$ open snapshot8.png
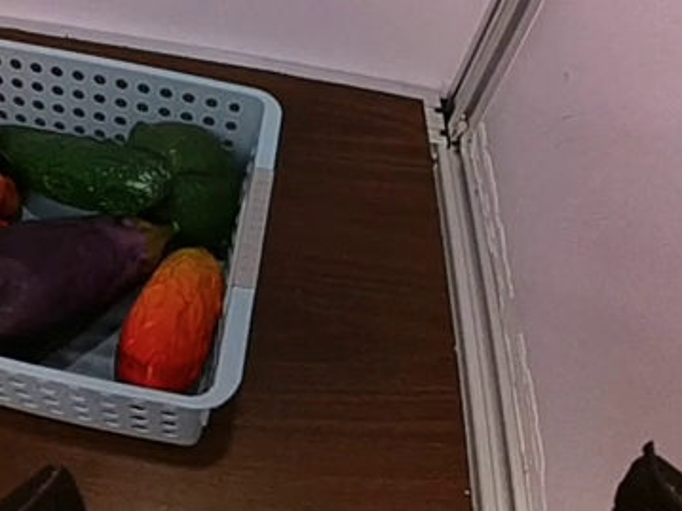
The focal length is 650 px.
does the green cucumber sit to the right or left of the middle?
left
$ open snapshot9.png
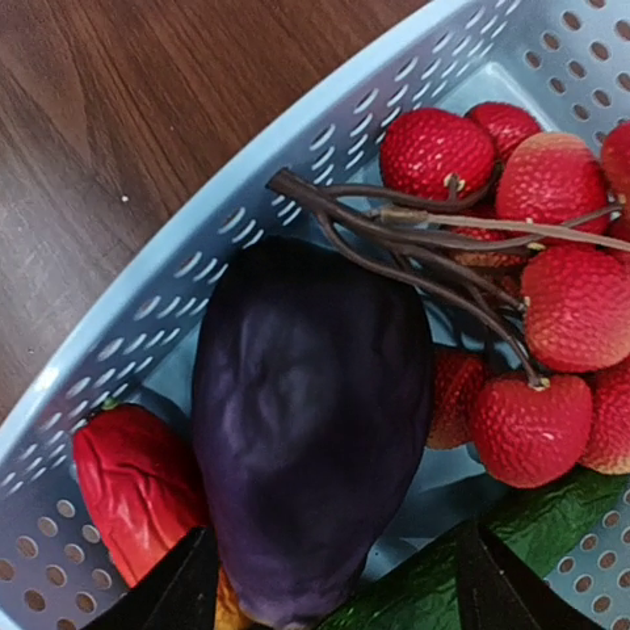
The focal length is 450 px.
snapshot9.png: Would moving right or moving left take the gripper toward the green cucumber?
right
